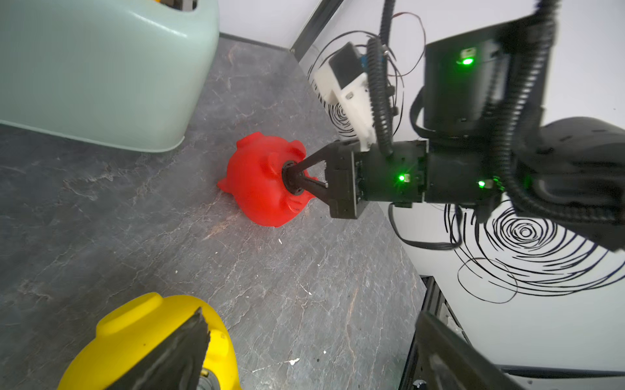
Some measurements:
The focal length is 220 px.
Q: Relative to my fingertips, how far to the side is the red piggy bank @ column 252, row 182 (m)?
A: Around 0.068 m left.
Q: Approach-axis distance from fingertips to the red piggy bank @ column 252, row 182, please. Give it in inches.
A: Close to 6.9 in.
